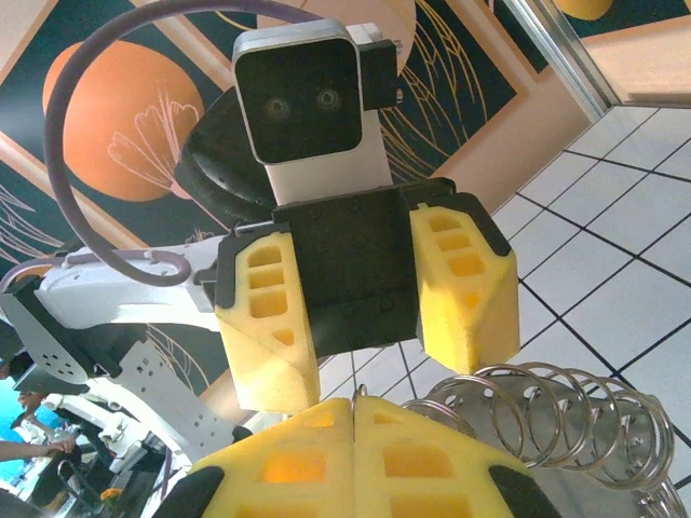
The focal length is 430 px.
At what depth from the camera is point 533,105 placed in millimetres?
736

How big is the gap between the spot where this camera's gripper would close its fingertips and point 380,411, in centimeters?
1.4

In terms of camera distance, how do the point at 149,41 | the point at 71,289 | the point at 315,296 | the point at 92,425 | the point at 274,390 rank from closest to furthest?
the point at 274,390
the point at 315,296
the point at 71,289
the point at 149,41
the point at 92,425

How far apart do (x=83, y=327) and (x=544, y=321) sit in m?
0.477

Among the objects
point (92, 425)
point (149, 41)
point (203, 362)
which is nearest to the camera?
point (149, 41)

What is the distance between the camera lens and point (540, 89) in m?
0.726

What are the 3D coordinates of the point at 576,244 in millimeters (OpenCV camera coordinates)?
(288, -24, 530)

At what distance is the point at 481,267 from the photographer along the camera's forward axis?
0.426ft

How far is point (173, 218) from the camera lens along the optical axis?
77.7cm

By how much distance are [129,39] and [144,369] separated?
524 millimetres

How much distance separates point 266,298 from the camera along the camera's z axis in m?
0.129

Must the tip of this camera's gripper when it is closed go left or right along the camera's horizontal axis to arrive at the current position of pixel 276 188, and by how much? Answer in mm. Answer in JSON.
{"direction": "left", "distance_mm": 31}

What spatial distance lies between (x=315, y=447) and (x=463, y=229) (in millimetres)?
96

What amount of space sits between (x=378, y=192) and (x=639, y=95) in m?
0.691

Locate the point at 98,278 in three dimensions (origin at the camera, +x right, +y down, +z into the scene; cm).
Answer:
(-20.3, 1.3, 34.9)

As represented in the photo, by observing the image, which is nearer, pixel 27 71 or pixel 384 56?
pixel 384 56

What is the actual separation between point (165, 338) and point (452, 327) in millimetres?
853

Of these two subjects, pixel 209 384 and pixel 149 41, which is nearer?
pixel 149 41

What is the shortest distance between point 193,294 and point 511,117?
2.140 feet

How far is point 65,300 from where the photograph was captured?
365 millimetres

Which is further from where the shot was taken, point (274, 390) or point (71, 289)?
point (71, 289)

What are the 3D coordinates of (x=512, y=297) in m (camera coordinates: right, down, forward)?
(0.050, 0.010, 0.127)

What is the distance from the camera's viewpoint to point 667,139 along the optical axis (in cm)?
53.2

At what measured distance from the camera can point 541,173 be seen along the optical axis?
0.708 meters

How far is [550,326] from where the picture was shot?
472mm

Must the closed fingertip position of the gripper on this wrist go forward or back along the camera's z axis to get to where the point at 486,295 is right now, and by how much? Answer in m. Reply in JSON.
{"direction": "forward", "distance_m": 0.024}

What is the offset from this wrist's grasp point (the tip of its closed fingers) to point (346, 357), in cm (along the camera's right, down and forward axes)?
(0.0, 14.0, 69.7)
